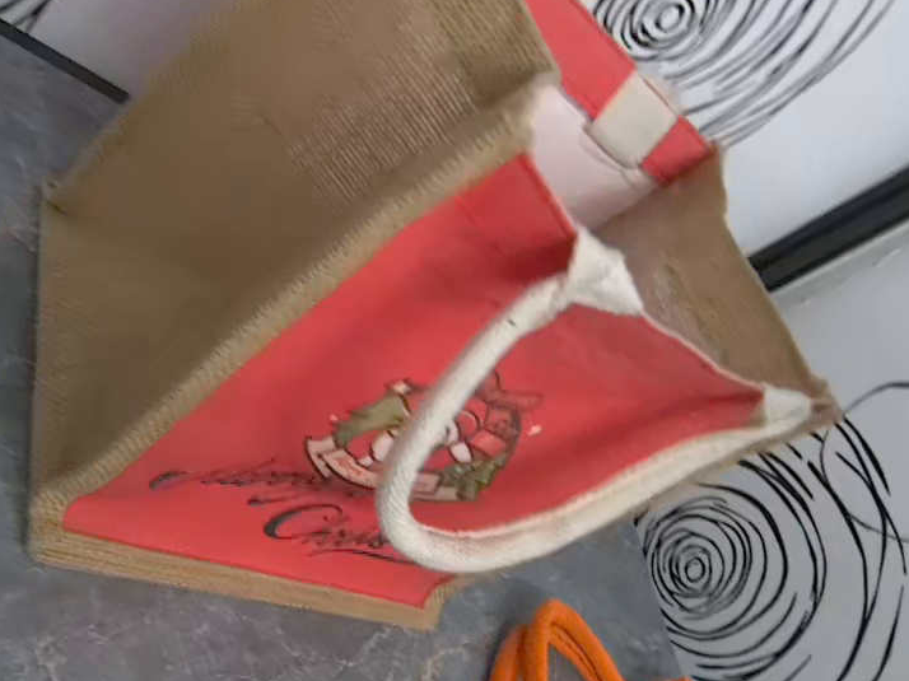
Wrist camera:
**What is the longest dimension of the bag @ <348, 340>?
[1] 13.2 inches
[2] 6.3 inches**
1

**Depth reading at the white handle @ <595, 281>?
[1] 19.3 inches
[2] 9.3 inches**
2

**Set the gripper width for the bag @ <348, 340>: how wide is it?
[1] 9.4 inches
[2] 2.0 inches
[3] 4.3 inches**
1

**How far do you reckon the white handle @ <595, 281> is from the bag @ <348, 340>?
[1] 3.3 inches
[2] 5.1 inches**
1

